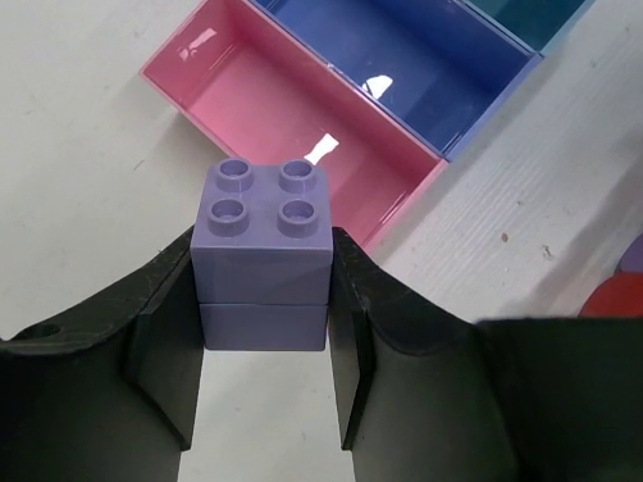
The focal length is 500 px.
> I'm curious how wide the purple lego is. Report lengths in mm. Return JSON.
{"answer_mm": 32}
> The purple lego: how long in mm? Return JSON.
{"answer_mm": 48}
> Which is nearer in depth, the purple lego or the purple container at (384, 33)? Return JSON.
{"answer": "purple lego"}
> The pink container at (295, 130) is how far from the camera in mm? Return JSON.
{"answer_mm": 343}
